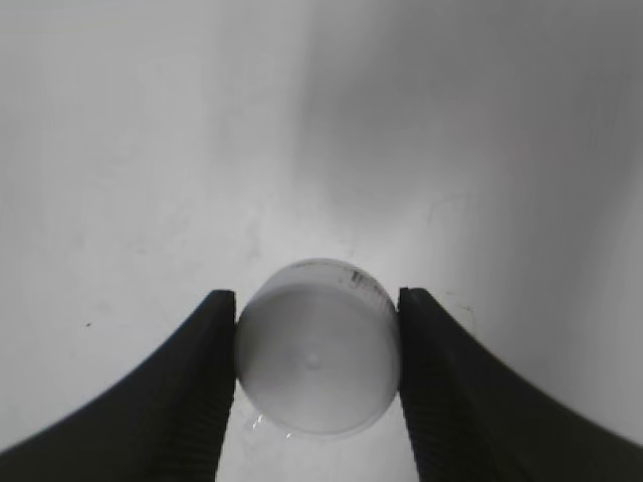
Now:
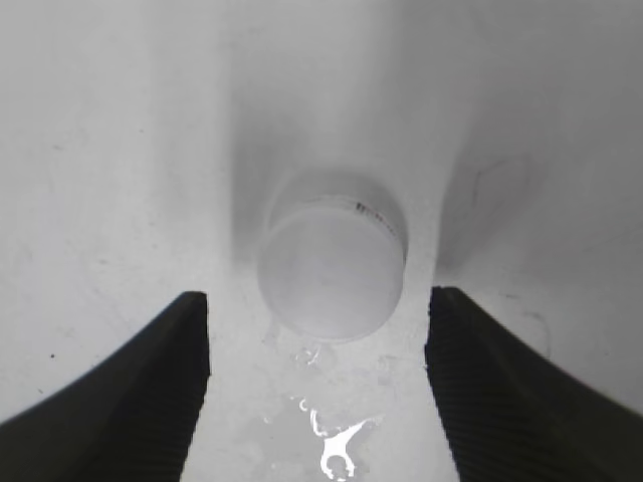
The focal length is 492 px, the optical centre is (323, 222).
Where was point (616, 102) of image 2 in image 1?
[518, 171]
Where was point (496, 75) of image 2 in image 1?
[439, 145]
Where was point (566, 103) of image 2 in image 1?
[485, 168]
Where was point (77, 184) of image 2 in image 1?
[118, 196]
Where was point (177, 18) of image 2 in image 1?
[212, 82]
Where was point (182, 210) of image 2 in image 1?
[201, 222]
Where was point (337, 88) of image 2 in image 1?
[327, 143]
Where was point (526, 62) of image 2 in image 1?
[460, 138]
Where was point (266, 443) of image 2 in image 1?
[252, 405]
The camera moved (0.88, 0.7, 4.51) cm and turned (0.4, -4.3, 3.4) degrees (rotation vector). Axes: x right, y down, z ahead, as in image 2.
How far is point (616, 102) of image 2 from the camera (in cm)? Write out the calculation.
Same point in image 1: (518, 171)
Lens distortion: small
With the camera's turn undone = (518, 171) rotated by (-0.4, 4.3, -3.4) degrees = (558, 160)
Disparity in x = 558 - 616 = -58 px
Pixels from centre = 558 - 323 = 235 px
Depth = (focal length · move right - pixels from centre · move ahead) / disparity = (492 · 0.88 - 235 · 4.51) / (-58) = (432.96 - 1059.85) / (-58) = -626.89 / (-58) = 10.8 cm
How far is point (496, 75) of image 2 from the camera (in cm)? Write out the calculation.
Same point in image 1: (439, 145)
Lens distortion: small
With the camera's turn undone = (439, 145) rotated by (-0.4, 4.3, -3.4) degrees = (474, 139)
Disparity in y = 139 - 75 = 64 px
Pixels from centre = 139 - 222 = -83 px
Depth = (focal length · move down - pixels from centre · move ahead) / disparity = (492 · 0.7 - (-83) · 4.51) / 64 = (344.4 - (-374.33)) / 64 = 718.73 / 64 = 11.2 cm
